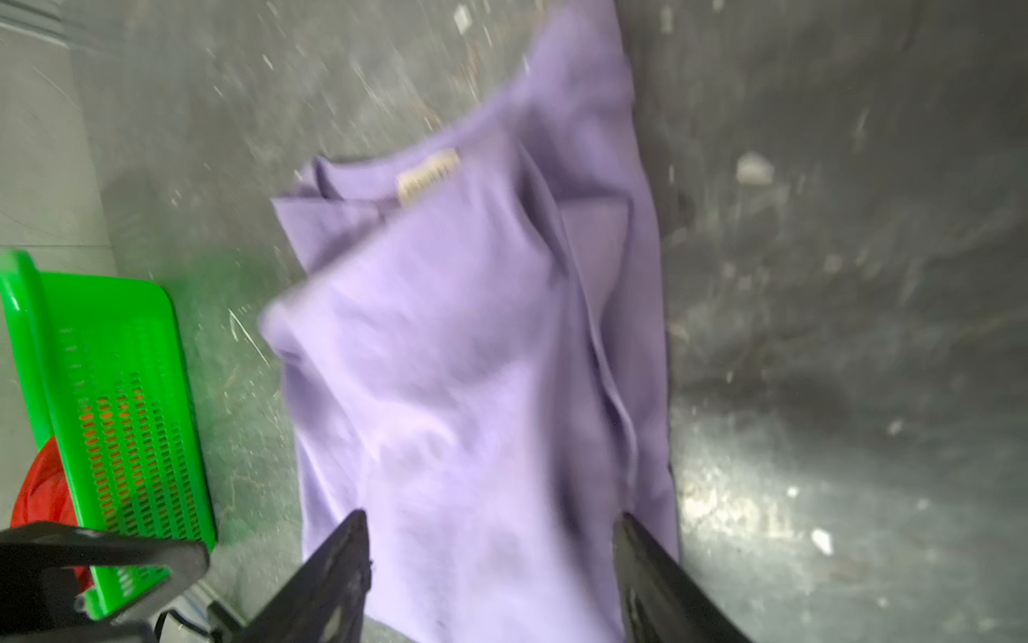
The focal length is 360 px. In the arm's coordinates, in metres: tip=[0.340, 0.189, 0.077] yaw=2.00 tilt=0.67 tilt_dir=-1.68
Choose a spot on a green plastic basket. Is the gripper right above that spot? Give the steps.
Green plastic basket: at (94, 333)
Where the gripper would land: (542, 469)
Error right in the picture ≈ -0.426 m
Error up in the picture ≈ 0.009 m
Picture right, in the arm's axes = (cos(yaw), sin(yaw)) = (cos(2.00), sin(2.00)) = (-0.416, 0.909)
Picture up, in the arm's axes = (-sin(yaw), cos(yaw)) = (-0.909, -0.416)
Move = error right * picture right + error up * picture up = -0.426 * (-0.416, 0.909) + 0.009 * (-0.909, -0.416) = (0.169, -0.391) m
Goal = tip + move = (0.340, 0.189) + (0.169, -0.391) = (0.509, -0.202) m
Distance to move = sqrt(0.169^2 + (-0.391)^2) = 0.426 m
Lined up (within 0.02 m)? 0.426 >= 0.02, so no
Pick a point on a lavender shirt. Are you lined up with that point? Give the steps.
Lavender shirt: at (466, 338)
Where the gripper would land: (542, 469)
Error right in the picture ≈ -0.027 m
Error up in the picture ≈ 0.040 m
Picture right, in the arm's axes = (cos(yaw), sin(yaw)) = (cos(2.00), sin(2.00)) = (-0.416, 0.909)
Picture up, in the arm's axes = (-sin(yaw), cos(yaw)) = (-0.909, -0.416)
Move = error right * picture right + error up * picture up = -0.027 * (-0.416, 0.909) + 0.040 * (-0.909, -0.416) = (-0.025, -0.041) m
Goal = tip + move = (0.340, 0.189) + (-0.025, -0.041) = (0.315, 0.148) m
Distance to move = sqrt((-0.025)^2 + (-0.041)^2) = 0.048 m
Lined up (within 0.02 m)? 0.048 >= 0.02, so no
